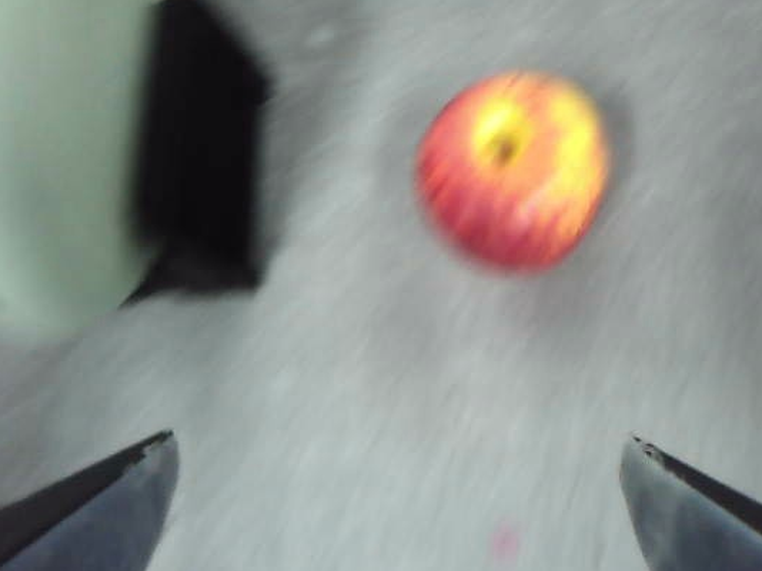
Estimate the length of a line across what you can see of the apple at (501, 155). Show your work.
True span ≈ 7.2 cm
Endpoints: (442, 111), (590, 222)
Span in the image = sqrt((590 - 442)^2 + (222 - 111)^2) = 185 px
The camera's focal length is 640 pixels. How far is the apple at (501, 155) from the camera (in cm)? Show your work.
Distance from the camera = focal length * true span / span in the image = 640 * 7.2 / 185 = 24.9 cm
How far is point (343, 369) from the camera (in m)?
0.304
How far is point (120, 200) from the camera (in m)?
0.236
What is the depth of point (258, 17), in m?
0.361
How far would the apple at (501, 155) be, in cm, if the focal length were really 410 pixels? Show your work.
Distance from the camera = focal length * true span / span in the image = 410 * 7.2 / 185 = 16.0 cm
